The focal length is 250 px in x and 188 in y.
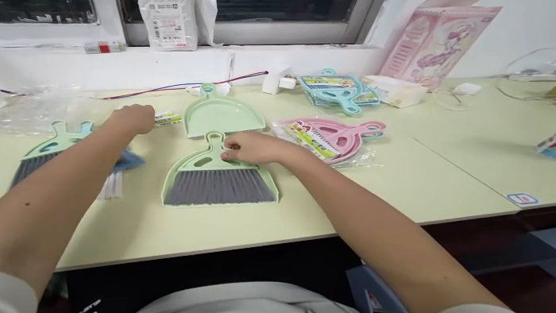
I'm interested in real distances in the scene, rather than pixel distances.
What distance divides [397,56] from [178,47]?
64.2 centimetres

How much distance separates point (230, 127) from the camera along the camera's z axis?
0.516 metres

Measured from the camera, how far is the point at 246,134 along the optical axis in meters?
0.403

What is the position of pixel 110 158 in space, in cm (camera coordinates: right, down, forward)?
(-22.1, 0.4, 29.7)

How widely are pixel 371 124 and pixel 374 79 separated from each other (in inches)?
12.82

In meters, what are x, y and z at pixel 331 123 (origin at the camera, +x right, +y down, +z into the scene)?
(0.105, -0.093, 0.553)

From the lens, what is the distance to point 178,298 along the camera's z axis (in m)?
0.357

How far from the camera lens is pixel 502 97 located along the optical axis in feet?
3.205

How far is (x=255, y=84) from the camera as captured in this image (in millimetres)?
777

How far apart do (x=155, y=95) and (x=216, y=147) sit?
36.2cm

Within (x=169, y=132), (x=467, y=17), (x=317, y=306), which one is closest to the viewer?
(x=317, y=306)

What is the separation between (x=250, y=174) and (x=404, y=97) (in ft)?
1.826

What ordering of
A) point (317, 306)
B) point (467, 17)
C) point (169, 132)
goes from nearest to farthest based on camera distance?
point (317, 306) → point (169, 132) → point (467, 17)

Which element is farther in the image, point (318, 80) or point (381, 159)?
point (318, 80)

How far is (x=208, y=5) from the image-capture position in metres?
0.528

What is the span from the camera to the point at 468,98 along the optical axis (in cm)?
91.4

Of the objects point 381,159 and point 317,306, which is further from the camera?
point 381,159

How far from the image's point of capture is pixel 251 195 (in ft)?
1.296

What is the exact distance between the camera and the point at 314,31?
0.839 meters

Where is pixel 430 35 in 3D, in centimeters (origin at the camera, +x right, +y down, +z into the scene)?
(37.9, -41.6, 71.4)

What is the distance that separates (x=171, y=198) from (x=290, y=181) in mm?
196

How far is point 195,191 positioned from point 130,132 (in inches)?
6.32
